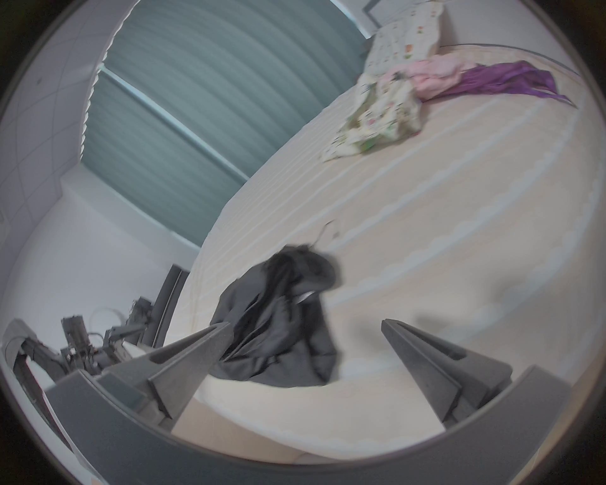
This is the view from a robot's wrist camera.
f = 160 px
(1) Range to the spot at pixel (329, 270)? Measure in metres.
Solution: Close to 0.190 metres.
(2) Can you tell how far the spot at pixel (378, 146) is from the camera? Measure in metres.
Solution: Depth: 0.276 metres.
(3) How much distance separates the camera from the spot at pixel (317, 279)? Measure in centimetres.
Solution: Roughly 19.2 centimetres.
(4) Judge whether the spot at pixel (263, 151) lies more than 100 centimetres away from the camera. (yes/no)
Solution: yes
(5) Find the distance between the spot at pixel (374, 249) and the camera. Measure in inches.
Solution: I'd estimate 7.1 inches.
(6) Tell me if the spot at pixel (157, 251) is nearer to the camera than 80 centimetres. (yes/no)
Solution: no
